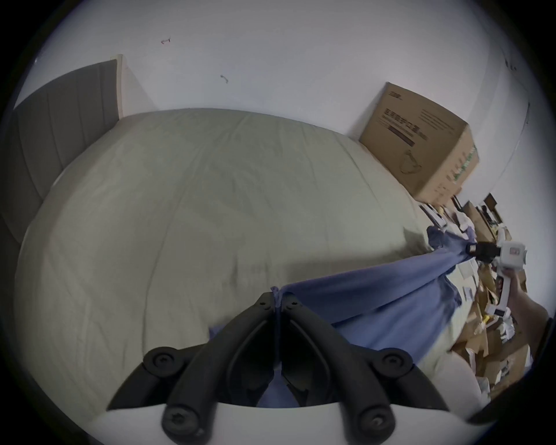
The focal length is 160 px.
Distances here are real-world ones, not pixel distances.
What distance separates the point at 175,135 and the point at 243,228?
42.6 cm

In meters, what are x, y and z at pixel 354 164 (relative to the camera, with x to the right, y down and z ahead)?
(0.299, -0.231, 0.582)

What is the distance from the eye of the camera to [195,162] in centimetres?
33.6

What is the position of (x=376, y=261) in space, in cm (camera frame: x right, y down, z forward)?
(19.8, 7.7, 28.9)

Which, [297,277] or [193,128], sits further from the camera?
[193,128]

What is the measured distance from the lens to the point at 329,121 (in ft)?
2.82

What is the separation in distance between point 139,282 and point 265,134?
57.0 cm

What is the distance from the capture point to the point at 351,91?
704 millimetres

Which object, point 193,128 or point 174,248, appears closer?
point 174,248

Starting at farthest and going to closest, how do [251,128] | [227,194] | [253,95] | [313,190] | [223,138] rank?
[253,95] → [251,128] → [223,138] → [313,190] → [227,194]

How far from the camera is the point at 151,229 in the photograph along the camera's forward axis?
208 mm

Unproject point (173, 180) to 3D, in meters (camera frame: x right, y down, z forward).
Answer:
(-0.214, -0.088, 0.285)

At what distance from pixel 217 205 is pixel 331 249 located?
0.696 ft

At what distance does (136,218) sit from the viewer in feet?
0.69

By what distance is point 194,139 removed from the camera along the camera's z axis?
412mm

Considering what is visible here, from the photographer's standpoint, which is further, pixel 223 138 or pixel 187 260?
pixel 223 138

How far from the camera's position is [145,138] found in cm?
37.0

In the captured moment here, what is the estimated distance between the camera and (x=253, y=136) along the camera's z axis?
19.66 inches

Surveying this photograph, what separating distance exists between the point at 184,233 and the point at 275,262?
14.4 cm

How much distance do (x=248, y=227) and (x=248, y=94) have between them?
78.3cm

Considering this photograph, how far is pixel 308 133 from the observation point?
692mm

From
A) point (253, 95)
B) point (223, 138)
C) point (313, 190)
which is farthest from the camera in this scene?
point (253, 95)

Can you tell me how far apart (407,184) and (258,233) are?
83.1 centimetres
